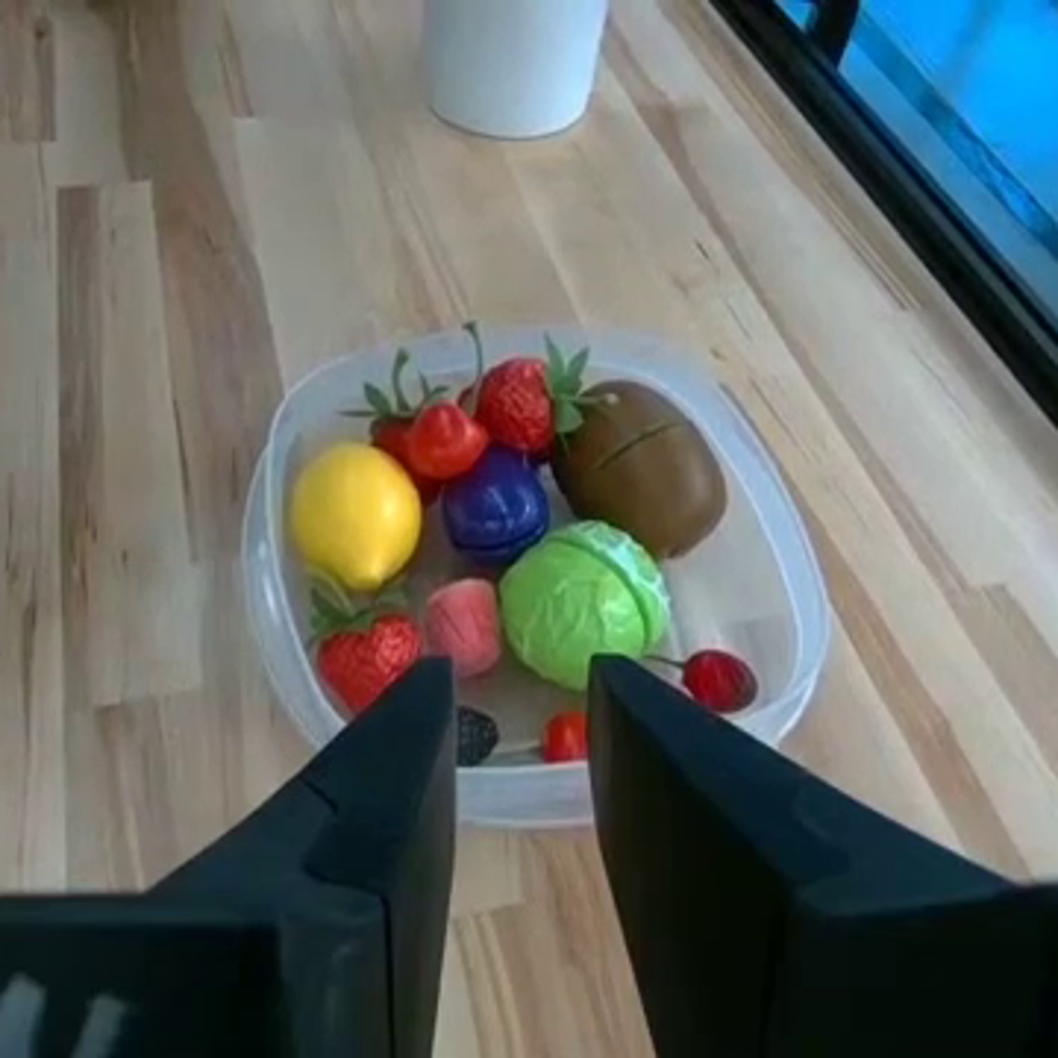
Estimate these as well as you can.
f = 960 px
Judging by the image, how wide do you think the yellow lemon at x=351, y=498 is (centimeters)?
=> 4.4 cm
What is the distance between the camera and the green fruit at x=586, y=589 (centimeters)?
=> 28.8 cm
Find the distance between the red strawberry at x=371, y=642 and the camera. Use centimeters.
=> 28.5 cm
